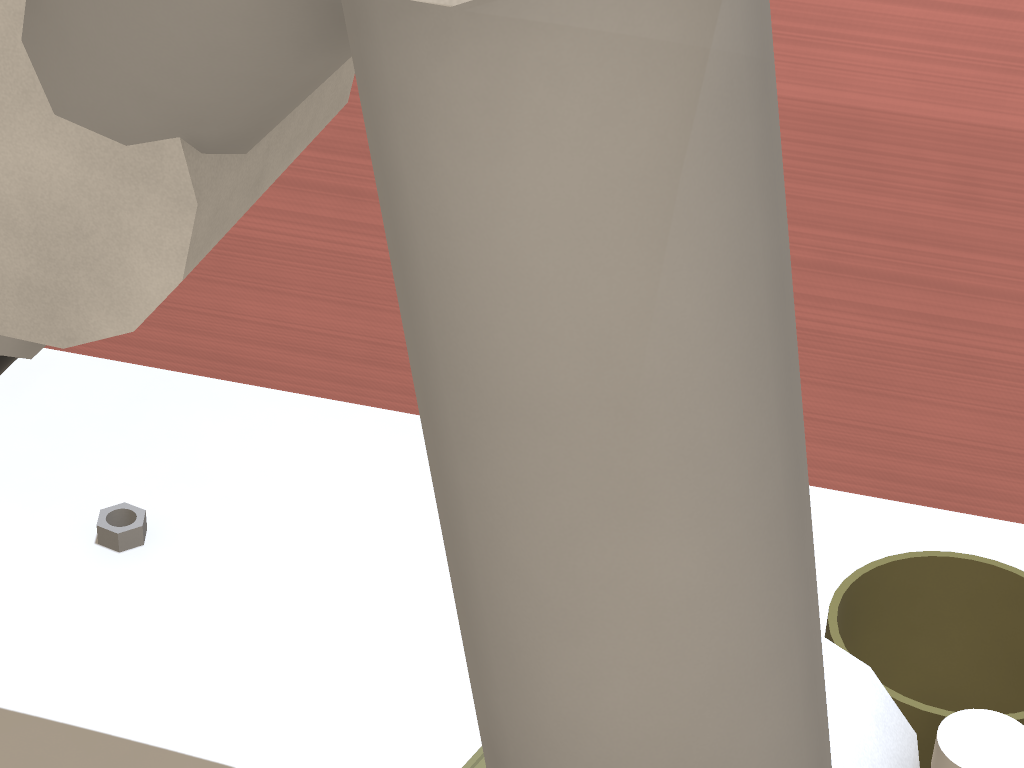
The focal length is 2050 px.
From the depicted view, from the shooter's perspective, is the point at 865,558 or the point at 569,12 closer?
the point at 569,12

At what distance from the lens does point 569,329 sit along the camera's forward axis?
37.7 cm

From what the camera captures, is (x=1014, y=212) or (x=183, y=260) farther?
(x=1014, y=212)

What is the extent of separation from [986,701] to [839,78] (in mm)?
341

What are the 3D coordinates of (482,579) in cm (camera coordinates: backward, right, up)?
(-42.0, -0.6, -4.0)

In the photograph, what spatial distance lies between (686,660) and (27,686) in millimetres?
440

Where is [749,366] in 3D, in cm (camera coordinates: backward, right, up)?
(-39.4, 4.6, 0.3)

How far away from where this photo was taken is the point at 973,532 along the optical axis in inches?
35.23

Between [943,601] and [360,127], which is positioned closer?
[943,601]

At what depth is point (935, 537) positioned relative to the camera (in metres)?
0.891

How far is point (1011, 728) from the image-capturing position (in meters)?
0.623

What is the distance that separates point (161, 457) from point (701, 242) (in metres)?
0.583

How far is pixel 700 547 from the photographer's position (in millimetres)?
404

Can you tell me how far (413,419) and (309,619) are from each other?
0.498ft

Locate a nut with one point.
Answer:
(121, 527)

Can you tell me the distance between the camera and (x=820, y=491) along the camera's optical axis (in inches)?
36.10

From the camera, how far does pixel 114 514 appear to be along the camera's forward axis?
0.872m

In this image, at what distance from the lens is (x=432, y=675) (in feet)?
2.637
